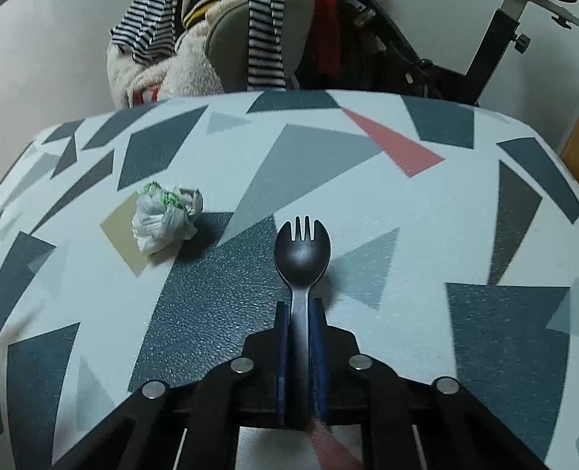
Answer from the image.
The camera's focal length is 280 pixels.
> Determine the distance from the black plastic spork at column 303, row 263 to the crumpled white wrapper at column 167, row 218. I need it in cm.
8.8cm
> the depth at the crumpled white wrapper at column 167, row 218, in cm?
16.1cm
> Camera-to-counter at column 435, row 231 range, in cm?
17.9cm
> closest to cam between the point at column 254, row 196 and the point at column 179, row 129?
The point at column 254, row 196
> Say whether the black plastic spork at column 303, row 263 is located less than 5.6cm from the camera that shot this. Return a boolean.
False
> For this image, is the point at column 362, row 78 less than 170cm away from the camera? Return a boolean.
True
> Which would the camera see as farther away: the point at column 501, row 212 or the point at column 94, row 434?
The point at column 501, row 212
